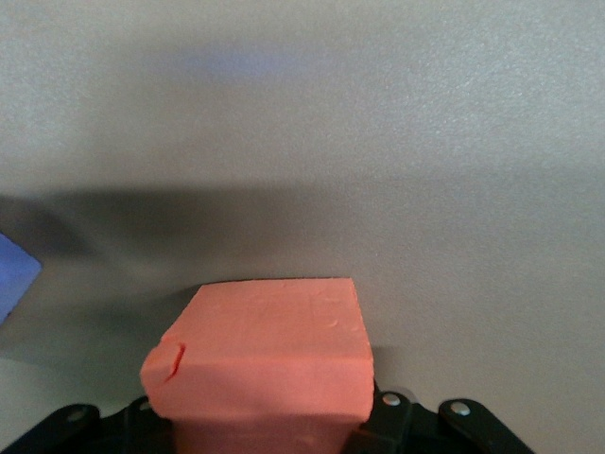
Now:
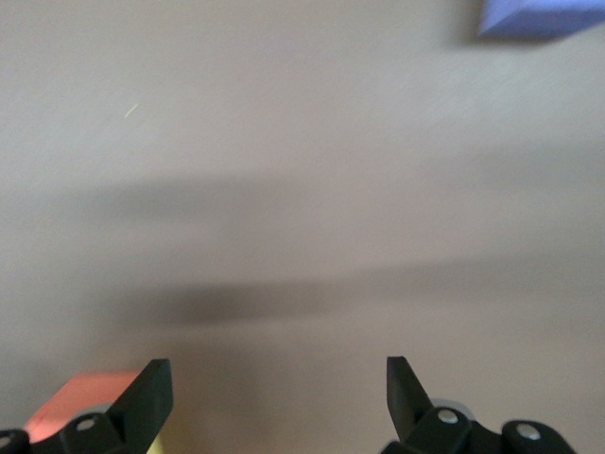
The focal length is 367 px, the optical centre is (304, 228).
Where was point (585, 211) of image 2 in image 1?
out of view
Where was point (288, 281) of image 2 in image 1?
out of view
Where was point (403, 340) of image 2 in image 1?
out of view
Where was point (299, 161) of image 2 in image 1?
out of view
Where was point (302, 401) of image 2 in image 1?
out of view
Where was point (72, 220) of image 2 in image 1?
out of view
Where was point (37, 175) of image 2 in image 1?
out of view
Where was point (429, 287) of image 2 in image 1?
out of view
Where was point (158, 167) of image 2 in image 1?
out of view
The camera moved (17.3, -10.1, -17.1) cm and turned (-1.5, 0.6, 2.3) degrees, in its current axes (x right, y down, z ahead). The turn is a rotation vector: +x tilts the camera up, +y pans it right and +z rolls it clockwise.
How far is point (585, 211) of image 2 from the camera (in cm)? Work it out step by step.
Match in image 1: out of view, so can't triangulate
Estimated depth: about 27.5 cm
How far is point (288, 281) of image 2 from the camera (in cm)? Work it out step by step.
Match in image 1: out of view, so can't triangulate
Estimated depth: about 29.9 cm
